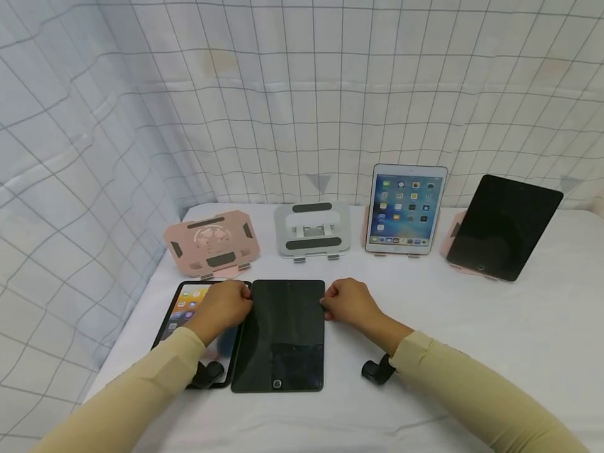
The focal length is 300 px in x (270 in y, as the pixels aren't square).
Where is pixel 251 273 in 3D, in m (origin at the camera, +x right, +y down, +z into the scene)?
(-0.094, 0.101, 0.595)

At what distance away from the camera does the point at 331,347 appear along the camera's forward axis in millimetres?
476

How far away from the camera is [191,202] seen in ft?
2.459

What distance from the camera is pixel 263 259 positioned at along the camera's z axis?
61.9 centimetres

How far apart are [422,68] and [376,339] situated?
493 millimetres

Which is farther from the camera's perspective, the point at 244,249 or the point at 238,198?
the point at 238,198

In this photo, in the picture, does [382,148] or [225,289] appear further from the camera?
[382,148]

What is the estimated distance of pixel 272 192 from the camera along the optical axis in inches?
28.68

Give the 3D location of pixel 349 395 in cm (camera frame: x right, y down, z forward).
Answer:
(6.9, 27.4, 43.4)

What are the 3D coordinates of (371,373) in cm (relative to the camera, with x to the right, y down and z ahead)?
(10.1, 23.8, 42.9)

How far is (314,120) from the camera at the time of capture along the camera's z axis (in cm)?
58.0

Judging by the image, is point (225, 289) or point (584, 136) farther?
point (584, 136)

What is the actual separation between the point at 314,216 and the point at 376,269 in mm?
187

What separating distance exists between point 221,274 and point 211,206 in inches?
8.85

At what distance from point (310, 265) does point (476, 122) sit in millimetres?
460

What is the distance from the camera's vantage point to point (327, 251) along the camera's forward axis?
62.0cm

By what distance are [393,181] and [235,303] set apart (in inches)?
13.92

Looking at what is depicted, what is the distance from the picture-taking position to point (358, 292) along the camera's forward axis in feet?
1.519

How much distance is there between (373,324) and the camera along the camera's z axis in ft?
1.353

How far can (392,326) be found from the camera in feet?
1.326

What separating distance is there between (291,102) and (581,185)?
2.238 feet
